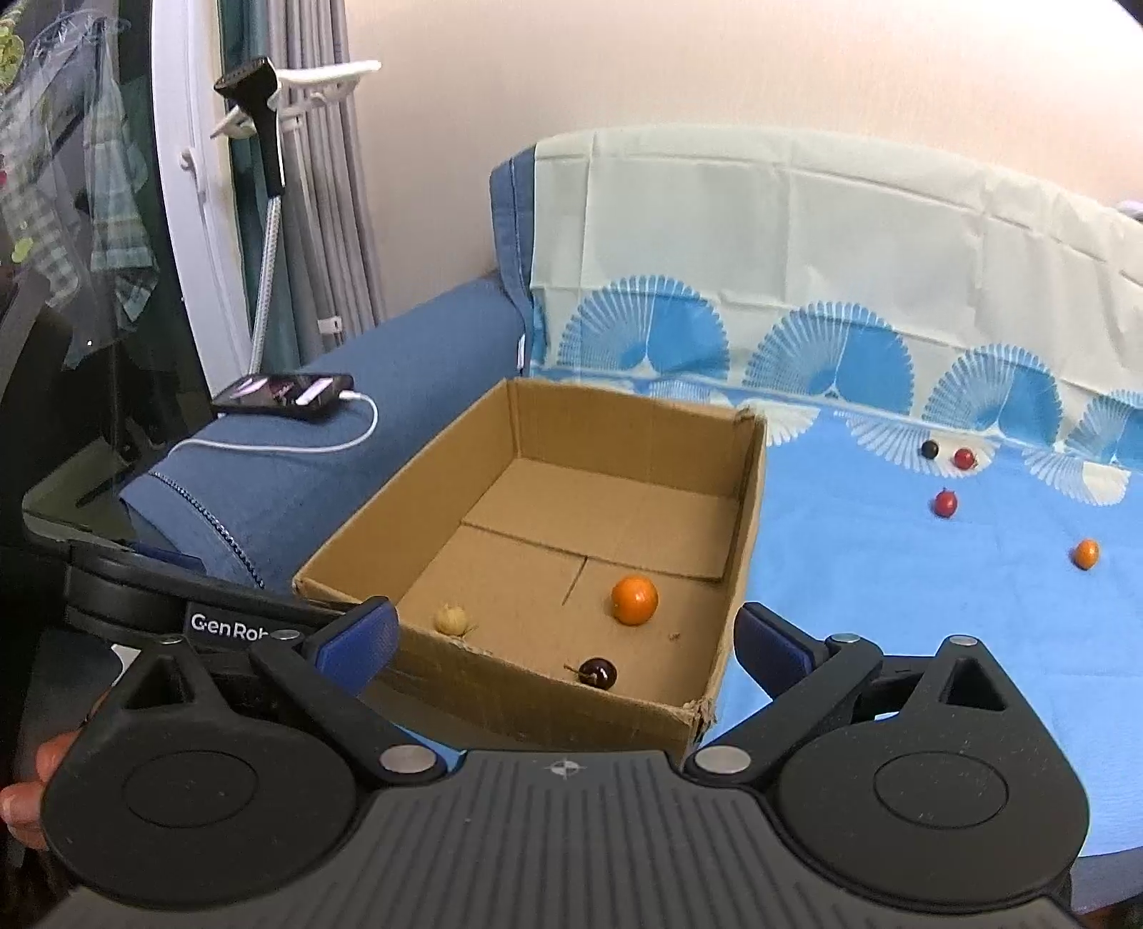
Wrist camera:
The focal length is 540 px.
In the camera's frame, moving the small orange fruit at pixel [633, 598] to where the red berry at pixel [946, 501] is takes 0.402 m right, 0.069 m up and 0.106 m forward.
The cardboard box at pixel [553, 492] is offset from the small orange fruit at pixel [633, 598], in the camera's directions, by 0.067 m left, 0.081 m up and 0.159 m forward.
